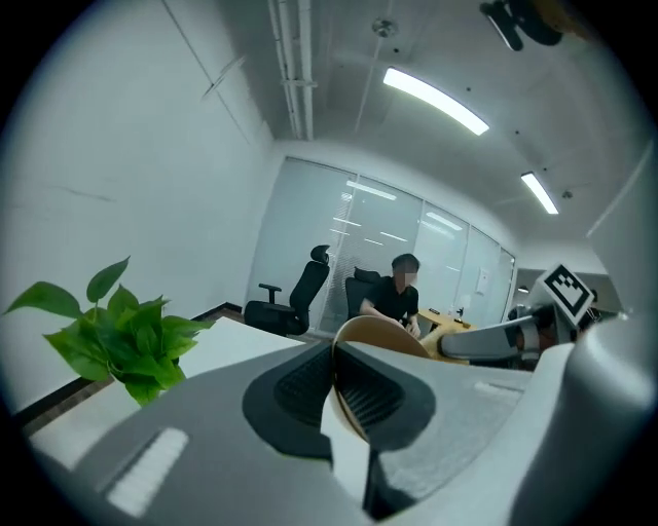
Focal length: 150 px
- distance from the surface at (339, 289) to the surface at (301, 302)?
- 0.81 metres
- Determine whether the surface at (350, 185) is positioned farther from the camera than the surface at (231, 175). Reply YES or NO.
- YES
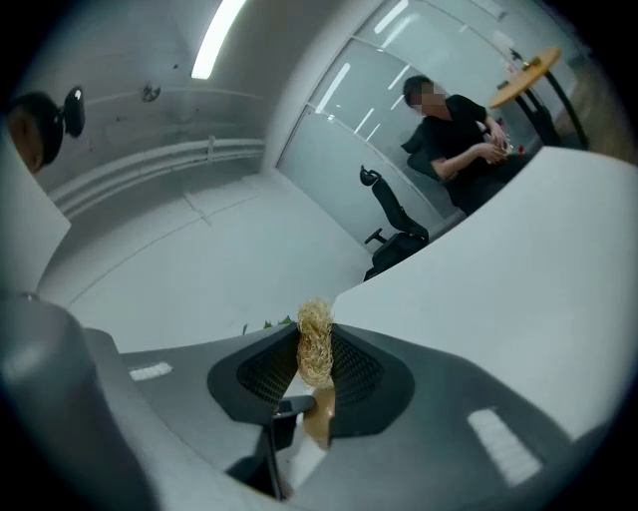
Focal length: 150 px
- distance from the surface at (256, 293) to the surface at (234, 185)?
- 1.61 metres
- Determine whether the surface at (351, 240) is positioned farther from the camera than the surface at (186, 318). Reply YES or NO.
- YES
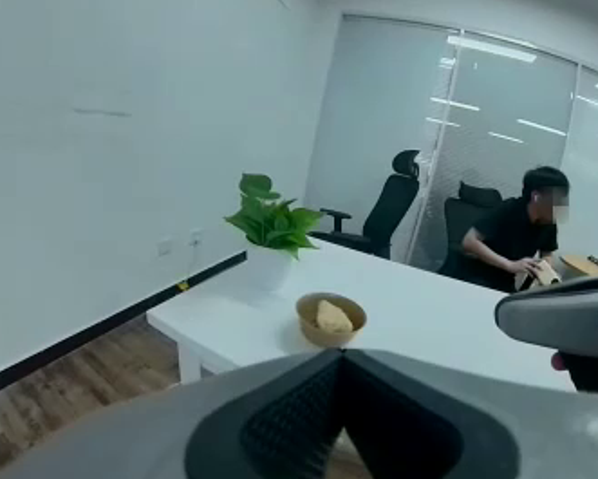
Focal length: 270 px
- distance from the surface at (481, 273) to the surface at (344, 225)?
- 1.37 metres
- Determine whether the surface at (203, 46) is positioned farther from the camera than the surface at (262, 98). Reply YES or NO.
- NO
